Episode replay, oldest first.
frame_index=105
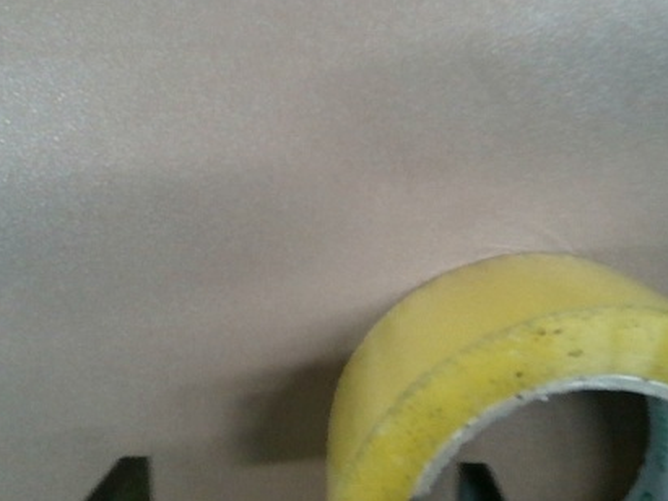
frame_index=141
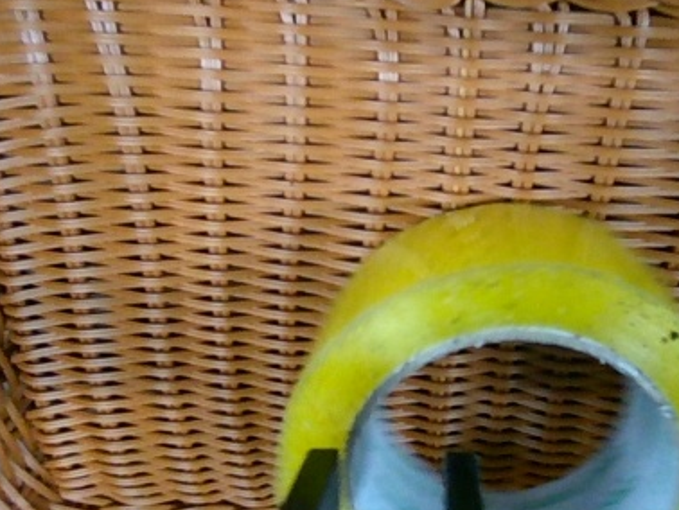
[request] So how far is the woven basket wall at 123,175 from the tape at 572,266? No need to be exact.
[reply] 130 mm
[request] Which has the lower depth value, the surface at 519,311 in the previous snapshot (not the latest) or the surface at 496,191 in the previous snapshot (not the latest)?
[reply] The surface at 519,311 in the previous snapshot (not the latest)
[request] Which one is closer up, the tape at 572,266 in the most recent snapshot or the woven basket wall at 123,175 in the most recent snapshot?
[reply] The tape
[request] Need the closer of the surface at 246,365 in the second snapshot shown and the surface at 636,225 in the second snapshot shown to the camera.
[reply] The surface at 636,225 in the second snapshot shown
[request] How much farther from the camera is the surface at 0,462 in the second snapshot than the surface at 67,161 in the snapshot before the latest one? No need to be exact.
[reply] 83 mm
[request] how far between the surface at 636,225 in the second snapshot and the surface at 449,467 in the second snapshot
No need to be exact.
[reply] 91 mm
